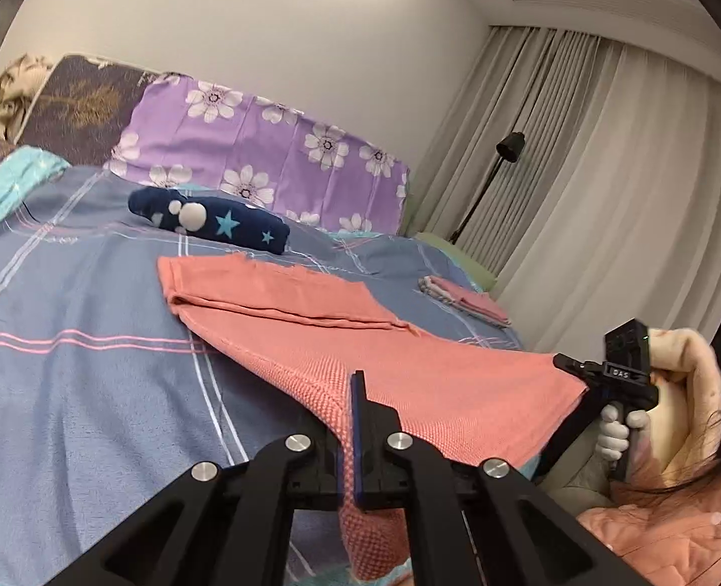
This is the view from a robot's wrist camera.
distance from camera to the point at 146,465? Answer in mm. 159 mm.
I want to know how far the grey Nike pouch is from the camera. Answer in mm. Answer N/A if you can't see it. N/A
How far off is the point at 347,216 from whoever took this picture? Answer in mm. 1489 mm.
